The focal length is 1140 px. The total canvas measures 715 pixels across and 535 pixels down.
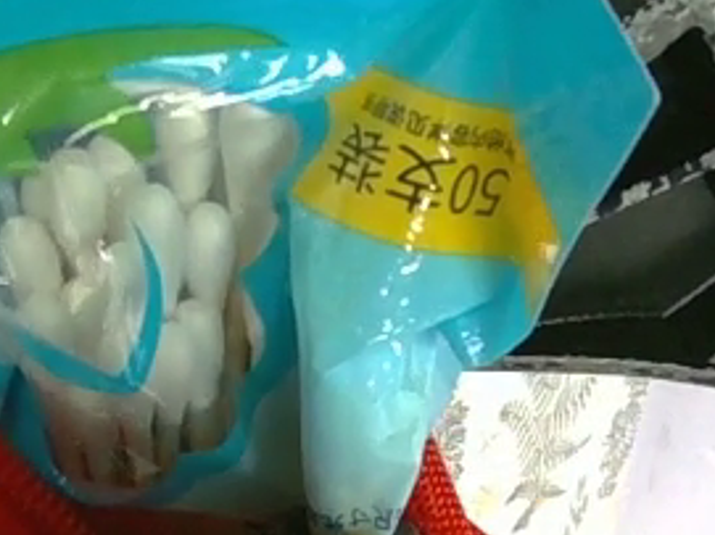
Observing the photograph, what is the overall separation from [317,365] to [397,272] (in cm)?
1.2

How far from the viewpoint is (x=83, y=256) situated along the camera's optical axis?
0.11m

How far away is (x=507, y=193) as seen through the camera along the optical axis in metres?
0.11

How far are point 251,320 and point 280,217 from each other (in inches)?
0.44

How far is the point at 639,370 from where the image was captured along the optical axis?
0.16m

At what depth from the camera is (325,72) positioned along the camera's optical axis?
10.9cm

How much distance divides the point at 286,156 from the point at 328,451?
29mm

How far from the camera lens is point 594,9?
10.4 cm

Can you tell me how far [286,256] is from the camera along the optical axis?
114 millimetres

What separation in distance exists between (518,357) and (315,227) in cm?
5.2

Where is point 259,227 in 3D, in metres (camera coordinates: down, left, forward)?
(-0.004, 0.010, 0.113)

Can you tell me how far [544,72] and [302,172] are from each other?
0.080 ft

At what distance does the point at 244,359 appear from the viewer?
0.12 m

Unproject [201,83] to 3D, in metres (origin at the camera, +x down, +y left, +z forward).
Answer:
(-0.016, 0.014, 0.106)

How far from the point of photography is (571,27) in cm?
10.5

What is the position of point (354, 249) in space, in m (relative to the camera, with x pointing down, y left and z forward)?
(-0.002, 0.000, 0.109)

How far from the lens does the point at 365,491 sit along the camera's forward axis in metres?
0.12

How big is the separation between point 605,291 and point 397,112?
0.06 metres
